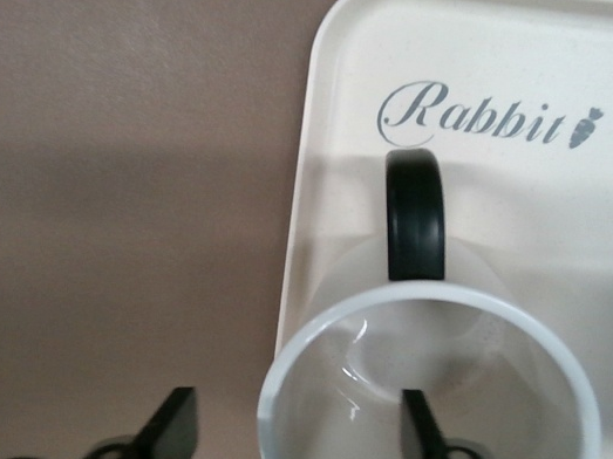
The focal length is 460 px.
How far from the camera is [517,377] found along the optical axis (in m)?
0.176

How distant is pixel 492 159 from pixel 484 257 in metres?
0.042

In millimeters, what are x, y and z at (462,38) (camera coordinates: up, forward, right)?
(74, 177, 61)

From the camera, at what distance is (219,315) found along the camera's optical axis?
22.4 centimetres

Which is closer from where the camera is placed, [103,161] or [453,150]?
[453,150]

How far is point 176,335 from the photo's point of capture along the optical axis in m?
0.231

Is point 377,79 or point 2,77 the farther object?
point 2,77

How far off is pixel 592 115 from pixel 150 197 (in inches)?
7.57

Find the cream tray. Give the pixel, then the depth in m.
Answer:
(334, 105), 0.190 m

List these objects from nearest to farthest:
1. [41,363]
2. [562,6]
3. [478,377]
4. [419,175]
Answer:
[419,175] < [562,6] < [478,377] < [41,363]

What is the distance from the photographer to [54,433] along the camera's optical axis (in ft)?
0.847

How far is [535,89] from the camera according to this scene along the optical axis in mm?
176

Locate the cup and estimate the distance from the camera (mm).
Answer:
(428, 364), 206 mm

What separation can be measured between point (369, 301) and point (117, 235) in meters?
0.154

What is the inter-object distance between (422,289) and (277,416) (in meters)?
0.058

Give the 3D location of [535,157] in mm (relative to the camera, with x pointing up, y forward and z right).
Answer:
(29, 181, 93)

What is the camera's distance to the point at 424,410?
0.445 feet

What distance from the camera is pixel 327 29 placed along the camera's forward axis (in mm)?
177

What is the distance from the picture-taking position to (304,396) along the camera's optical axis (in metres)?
0.169
